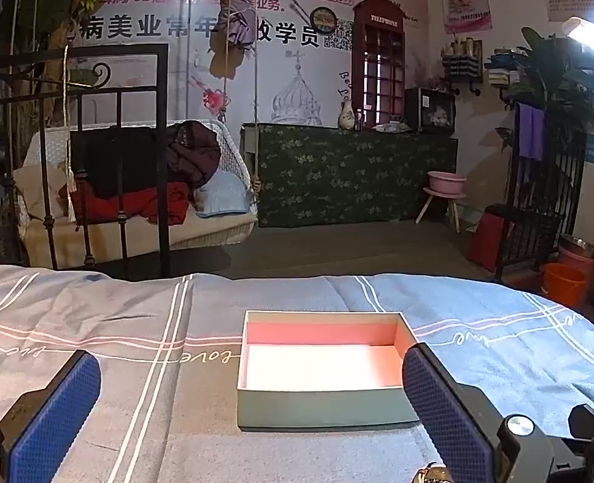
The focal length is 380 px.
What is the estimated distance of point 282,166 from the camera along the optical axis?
265.7 centimetres

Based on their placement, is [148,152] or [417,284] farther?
[148,152]

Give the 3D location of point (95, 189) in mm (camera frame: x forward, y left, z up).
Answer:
(1493, 887, 234)

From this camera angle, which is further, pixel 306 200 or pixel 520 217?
pixel 306 200

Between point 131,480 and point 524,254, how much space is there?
2.432m

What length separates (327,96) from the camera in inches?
121.12

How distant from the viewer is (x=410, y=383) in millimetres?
104

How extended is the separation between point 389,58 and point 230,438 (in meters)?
3.524

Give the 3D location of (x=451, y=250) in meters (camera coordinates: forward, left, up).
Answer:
(2.508, -1.090, -0.061)

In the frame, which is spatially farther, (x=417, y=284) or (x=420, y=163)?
(x=420, y=163)

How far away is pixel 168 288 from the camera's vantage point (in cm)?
58.7

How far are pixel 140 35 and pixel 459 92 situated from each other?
9.308 feet

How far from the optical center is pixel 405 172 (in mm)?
3066

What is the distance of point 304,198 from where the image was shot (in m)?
2.776

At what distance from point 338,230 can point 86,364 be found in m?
2.745

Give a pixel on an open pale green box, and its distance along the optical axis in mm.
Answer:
(324, 406), 326 mm

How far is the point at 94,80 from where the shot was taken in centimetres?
224.6

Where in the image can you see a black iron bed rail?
(7,172)

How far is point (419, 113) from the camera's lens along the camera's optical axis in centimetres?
314.8
